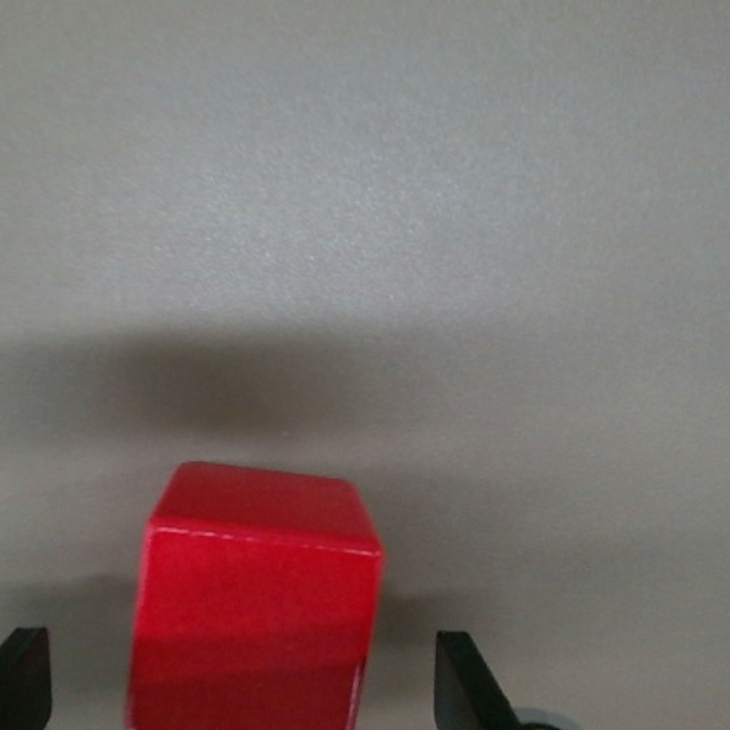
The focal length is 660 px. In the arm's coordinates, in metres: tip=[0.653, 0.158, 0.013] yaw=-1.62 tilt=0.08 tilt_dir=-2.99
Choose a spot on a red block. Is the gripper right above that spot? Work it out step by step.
Red block: pixel (256, 610)
Where the gripper would land: (244, 645)
Offset right in the picture ≈ 0.004 m
Offset up in the picture ≈ 0.022 m
Picture right, in the arm's axes = (cos(yaw), sin(yaw)) = (cos(-1.62), sin(-1.62)) = (-0.049, -0.999)
Picture up, in the arm's axes = (-sin(yaw), cos(yaw)) = (0.999, -0.049)
Move = offset right · picture right + offset up · picture up = 0.004 · (-0.049, -0.999) + 0.022 · (0.999, -0.049) = (0.022, -0.005) m
Target = tip + move = (0.653, 0.158) + (0.022, -0.005) = (0.675, 0.153) m
Distance to move = √(0.022² + (-0.005)²) = 0.023 m
Lined up (within 0.02 m)? 0.023 ≥ 0.02, so no
